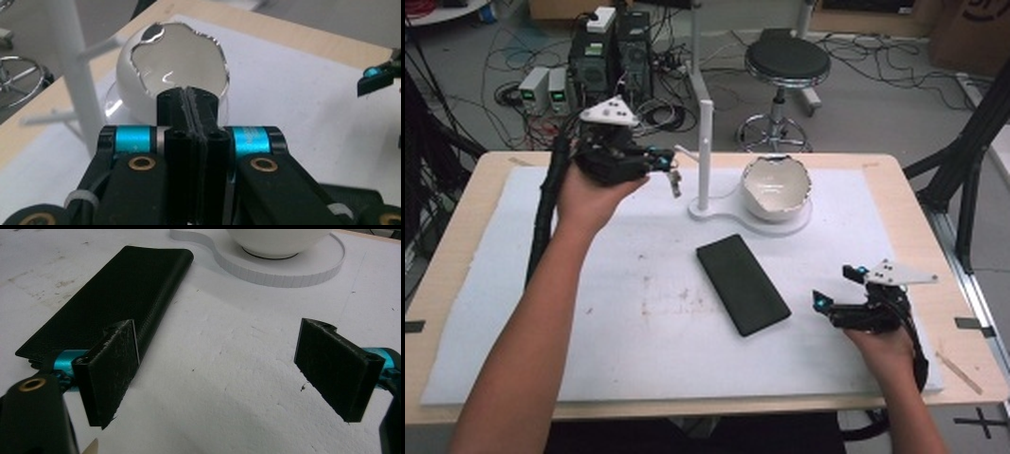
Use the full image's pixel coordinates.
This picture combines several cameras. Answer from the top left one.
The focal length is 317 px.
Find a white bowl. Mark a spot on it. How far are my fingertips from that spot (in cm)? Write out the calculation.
Where the fingertips would meet: pixel (184, 132), depth ≈ 11.4 cm
White bowl: pixel (179, 72), depth ≈ 41.3 cm
Ahead = object depth - fingertip depth = 41.3 - 11.4 = 29.9 cm
Right of the fingertips ≈ 1.9 cm
Down from the fingertips ≈ -6.0 cm
Total distance = √(ahead² + right² + down²) = √(29.9² + 1.9² + (-6.0)²) = 30.6 cm
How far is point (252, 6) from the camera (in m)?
1.78
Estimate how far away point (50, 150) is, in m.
0.39
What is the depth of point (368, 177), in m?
0.35
